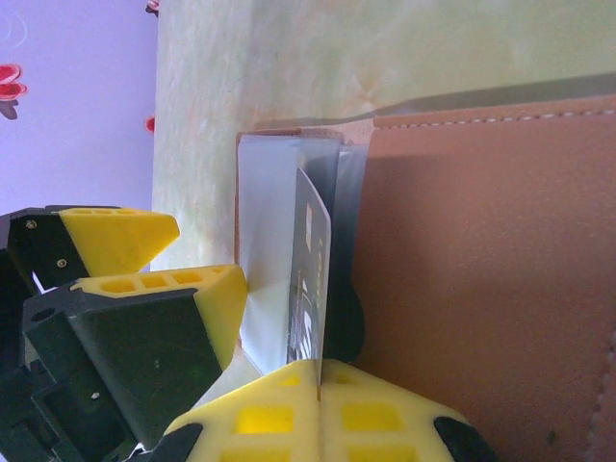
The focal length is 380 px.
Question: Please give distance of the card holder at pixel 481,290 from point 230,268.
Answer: 10.5 cm

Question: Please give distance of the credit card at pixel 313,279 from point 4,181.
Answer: 59.6 cm

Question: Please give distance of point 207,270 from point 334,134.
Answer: 7.2 cm

